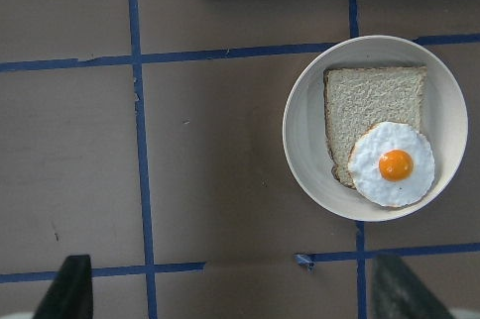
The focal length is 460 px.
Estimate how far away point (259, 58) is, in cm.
50.9
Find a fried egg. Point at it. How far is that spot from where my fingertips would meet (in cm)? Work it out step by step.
Where the fingertips would meet: pixel (227, 266), depth: about 16.0 cm
Fried egg: pixel (391, 161), depth: about 48.4 cm
Ahead = object depth - fingertip depth = 48.4 - 16.0 = 32.4 cm
Right of the fingertips: about 19.7 cm
Down from the fingertips: about 0.6 cm
Total distance = sqrt(ahead^2 + right^2 + down^2) = sqrt(32.4^2 + 19.7^2 + 0.6^2) = 37.9 cm
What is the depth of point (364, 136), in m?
0.494
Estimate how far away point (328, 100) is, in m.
0.493
